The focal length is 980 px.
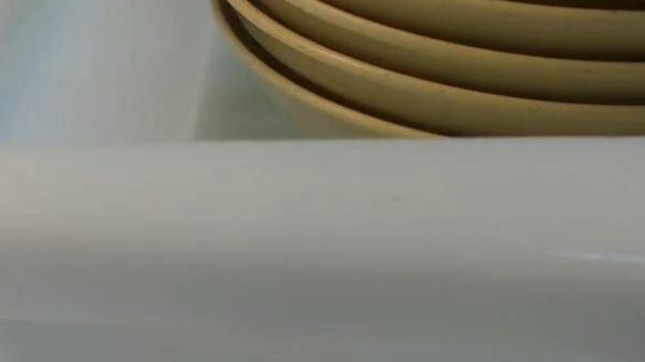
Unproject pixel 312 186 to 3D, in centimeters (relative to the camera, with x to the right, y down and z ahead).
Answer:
(-0.1, 0.1, 13.3)

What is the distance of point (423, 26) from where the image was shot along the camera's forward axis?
21.8cm

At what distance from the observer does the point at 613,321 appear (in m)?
0.125

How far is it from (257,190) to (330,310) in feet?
0.063

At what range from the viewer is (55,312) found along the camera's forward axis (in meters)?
0.136

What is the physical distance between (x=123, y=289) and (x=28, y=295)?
1.4 cm

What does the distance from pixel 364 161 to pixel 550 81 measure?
0.298ft

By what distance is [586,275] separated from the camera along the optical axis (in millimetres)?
122

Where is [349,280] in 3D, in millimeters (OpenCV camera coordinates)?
(3, 13, 127)

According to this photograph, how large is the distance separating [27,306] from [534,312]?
0.069 metres

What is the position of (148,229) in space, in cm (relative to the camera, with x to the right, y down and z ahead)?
(-2.3, 0.6, 12.9)

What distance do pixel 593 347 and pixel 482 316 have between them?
0.016 m

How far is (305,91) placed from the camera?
240 millimetres

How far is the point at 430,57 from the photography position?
218mm

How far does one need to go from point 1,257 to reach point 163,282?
0.072 feet

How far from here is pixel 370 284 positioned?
127 mm

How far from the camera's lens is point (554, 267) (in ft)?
0.401

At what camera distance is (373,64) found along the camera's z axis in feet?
0.742
